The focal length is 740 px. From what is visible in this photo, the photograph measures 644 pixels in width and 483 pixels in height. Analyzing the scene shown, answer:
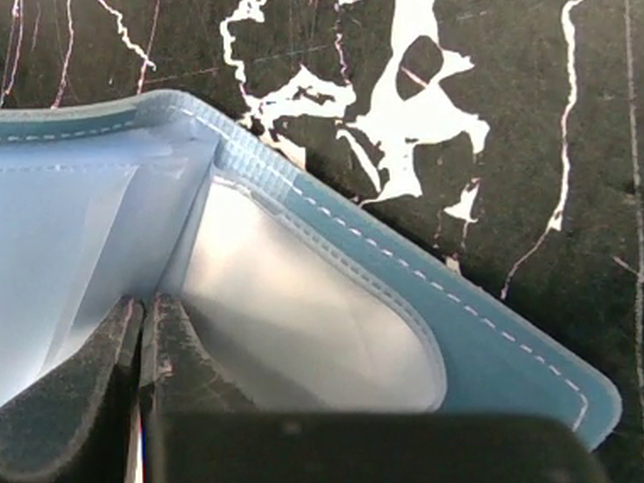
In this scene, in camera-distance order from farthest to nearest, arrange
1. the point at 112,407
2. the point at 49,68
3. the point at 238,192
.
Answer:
the point at 49,68
the point at 238,192
the point at 112,407

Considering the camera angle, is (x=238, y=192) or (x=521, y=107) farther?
(x=238, y=192)

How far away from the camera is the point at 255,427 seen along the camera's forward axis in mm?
34

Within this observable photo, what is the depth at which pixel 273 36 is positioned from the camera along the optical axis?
130mm

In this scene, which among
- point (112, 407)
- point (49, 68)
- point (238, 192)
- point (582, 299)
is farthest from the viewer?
point (49, 68)

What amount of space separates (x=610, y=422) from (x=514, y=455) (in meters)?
0.088

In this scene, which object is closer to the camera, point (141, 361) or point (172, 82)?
point (141, 361)

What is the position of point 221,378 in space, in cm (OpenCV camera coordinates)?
(-1.3, 1.8, 9.7)

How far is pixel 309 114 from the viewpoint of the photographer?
129 mm

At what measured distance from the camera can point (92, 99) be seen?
0.500ft

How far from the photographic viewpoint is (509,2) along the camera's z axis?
0.111 meters

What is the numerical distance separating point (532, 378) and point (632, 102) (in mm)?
42

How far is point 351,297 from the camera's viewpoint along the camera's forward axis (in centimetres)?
12.7

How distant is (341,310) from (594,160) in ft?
0.146

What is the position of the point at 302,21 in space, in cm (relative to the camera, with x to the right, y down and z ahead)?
(-0.4, -3.8, 12.7)

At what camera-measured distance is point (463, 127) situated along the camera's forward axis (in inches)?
4.63

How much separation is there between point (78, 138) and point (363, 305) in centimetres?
5.4

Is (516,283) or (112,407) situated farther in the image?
(516,283)

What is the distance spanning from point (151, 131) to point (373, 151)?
1.53 inches

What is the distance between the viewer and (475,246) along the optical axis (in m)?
0.120

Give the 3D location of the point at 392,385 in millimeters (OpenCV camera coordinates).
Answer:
(11, 23, 125)

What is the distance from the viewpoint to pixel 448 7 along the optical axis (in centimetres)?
11.5

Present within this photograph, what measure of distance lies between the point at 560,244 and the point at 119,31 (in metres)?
0.092
